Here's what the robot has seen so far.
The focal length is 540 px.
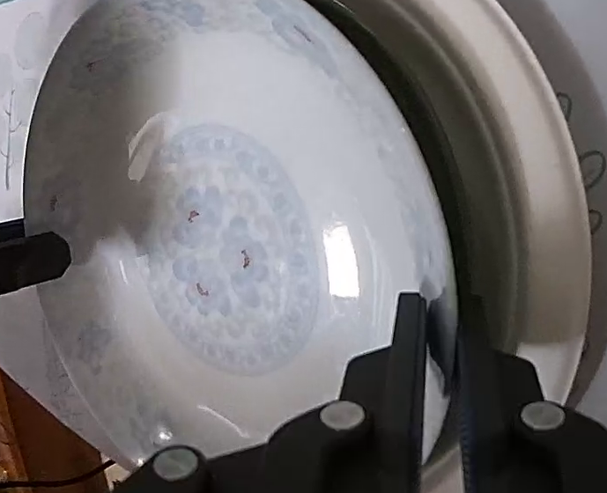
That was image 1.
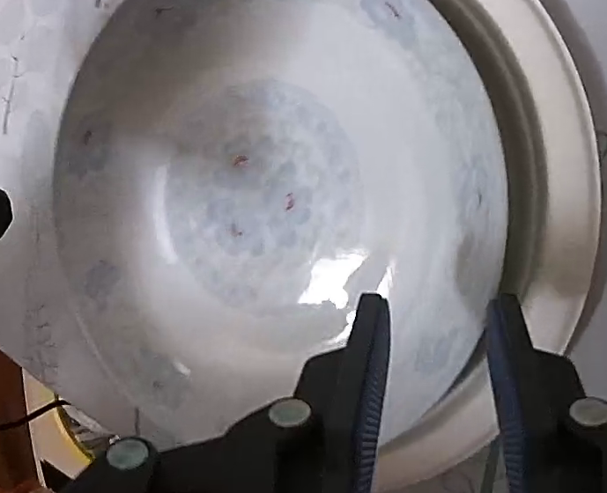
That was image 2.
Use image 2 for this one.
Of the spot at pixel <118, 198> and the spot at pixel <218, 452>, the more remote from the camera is the spot at pixel <118, 198>.
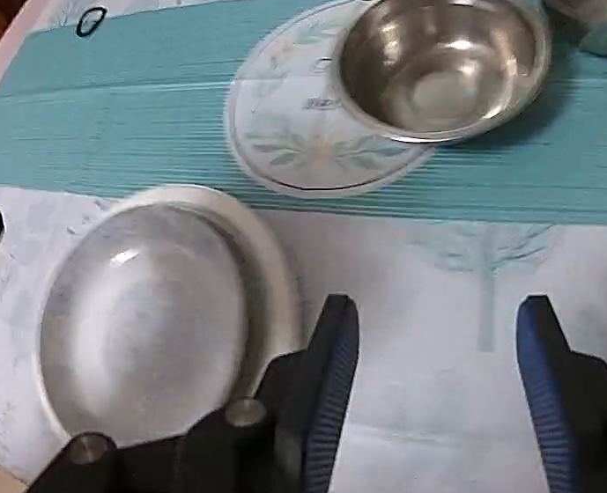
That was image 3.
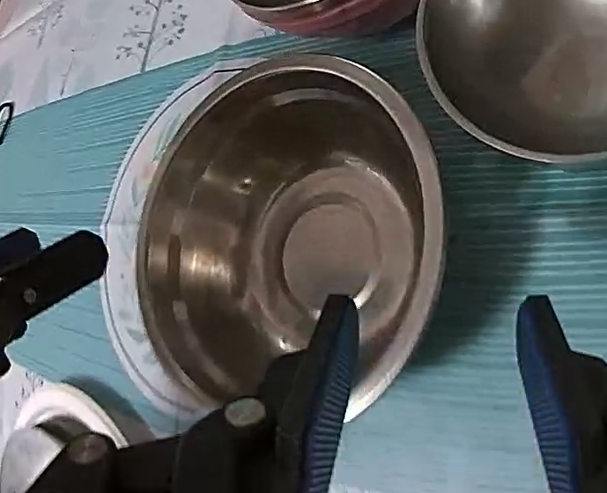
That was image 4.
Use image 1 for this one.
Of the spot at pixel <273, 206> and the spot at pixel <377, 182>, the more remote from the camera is the spot at pixel <273, 206>.
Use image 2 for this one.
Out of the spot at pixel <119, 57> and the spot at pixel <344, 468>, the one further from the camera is the spot at pixel <119, 57>.
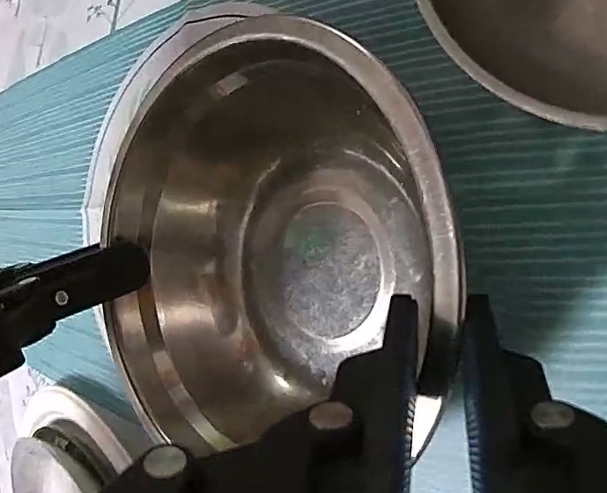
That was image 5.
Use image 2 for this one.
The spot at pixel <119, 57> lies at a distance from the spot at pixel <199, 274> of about 9 cm.
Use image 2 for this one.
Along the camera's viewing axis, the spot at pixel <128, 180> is 21 cm out.
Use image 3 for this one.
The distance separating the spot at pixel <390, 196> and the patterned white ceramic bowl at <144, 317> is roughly 19 cm.
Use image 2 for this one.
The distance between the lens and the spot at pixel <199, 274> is 20 cm.
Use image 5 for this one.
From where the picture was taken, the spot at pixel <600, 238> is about 14 cm away.
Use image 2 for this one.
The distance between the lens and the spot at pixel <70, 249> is 21 cm.
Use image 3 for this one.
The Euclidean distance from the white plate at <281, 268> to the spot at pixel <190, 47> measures 27 cm.
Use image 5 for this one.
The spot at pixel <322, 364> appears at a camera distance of 19 cm.
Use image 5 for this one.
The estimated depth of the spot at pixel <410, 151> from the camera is 11 cm.
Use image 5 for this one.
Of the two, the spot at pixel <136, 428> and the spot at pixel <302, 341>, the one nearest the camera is the spot at pixel <302, 341>.
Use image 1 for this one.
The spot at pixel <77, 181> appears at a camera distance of 20 cm.
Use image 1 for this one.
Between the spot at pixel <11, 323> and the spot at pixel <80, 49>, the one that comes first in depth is the spot at pixel <80, 49>.
